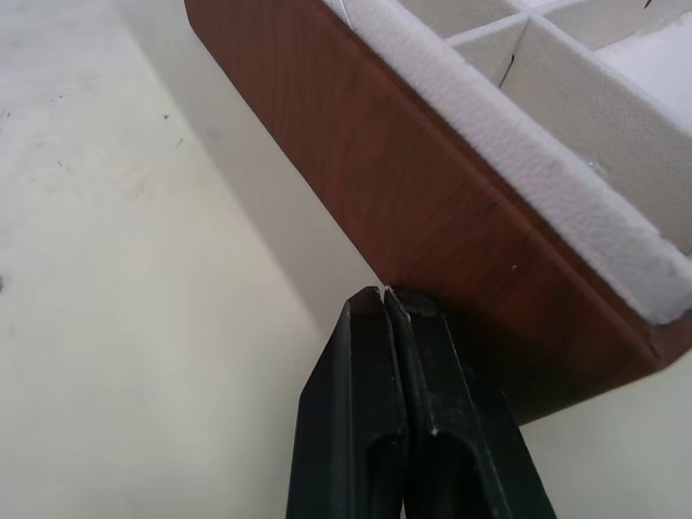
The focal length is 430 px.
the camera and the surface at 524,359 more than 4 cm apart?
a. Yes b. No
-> a
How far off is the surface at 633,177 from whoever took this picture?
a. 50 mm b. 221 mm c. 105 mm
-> c
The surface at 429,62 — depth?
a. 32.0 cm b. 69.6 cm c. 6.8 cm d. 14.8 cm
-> c
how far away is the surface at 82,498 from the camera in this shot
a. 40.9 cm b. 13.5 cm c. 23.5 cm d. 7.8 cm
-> d
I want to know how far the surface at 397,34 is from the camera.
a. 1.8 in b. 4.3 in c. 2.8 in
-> c
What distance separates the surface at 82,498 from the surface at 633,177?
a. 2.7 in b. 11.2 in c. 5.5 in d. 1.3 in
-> c
